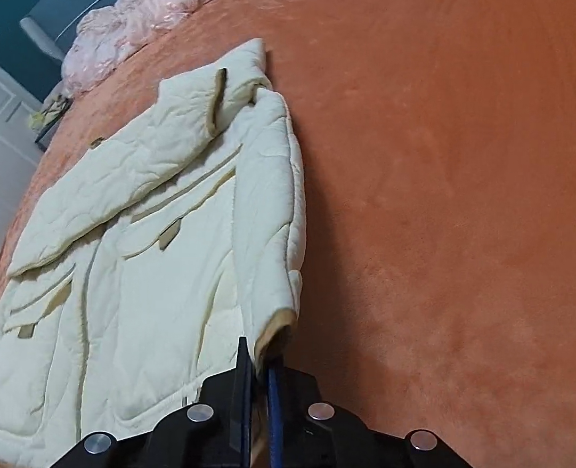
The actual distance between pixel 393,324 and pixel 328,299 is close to 4.3 cm.
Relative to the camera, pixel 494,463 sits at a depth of 11.0 cm.
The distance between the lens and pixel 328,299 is 19.4 cm.
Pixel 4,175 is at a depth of 128.6 cm.
